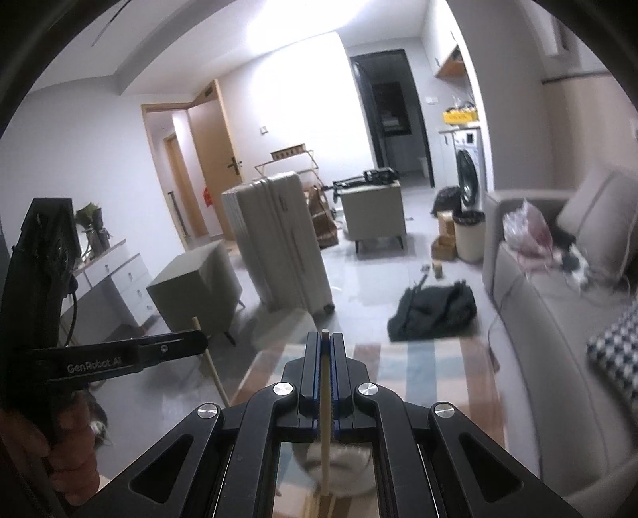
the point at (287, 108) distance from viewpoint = 7.8 feet.
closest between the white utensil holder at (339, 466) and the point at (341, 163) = The white utensil holder at (339, 466).
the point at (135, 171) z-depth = 5.8 feet.
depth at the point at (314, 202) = 6.7 feet.
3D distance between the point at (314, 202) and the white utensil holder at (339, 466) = 6.6 feet.
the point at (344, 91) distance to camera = 7.1 feet.
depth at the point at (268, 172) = 8.7 feet.
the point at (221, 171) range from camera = 8.4 feet.
